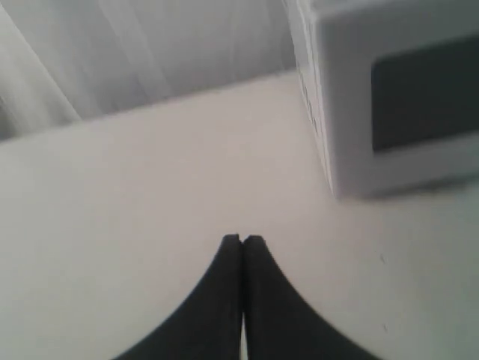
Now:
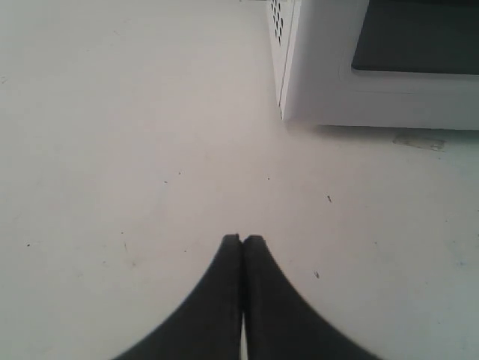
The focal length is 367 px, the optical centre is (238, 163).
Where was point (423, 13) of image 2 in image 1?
[416, 113]
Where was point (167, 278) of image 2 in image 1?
hidden
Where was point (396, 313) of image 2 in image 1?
[440, 330]
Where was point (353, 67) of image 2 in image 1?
[374, 149]
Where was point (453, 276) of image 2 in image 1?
out of view
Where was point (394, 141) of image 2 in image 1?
[427, 187]
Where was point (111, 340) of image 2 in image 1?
out of view
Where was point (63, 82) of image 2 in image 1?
[172, 189]
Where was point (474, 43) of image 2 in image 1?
[463, 118]
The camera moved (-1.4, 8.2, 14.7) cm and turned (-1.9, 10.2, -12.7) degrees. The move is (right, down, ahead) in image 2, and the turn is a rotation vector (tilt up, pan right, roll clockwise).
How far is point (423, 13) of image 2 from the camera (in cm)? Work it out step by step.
Match in image 1: (416, 113)
Lens distortion: small
With the camera's turn undone = (416, 113) rotated by (1.9, -10.2, 12.7) degrees = (349, 135)
Shift in y = 135 - 13 = 122 px
Pixels from centre = 135 - 163 = -28 px
Depth = (focal length · move down - pixels from centre · move ahead) / shift = (367 · 8.2 - (-28) · 14.7) / 122 = (3009.4 - (-411.6)) / 122 = 3421 / 122 = 28.0 cm
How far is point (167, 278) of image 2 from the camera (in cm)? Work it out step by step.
Match in image 1: hidden, so can't triangulate
Estimated depth ≈ 25.4 cm
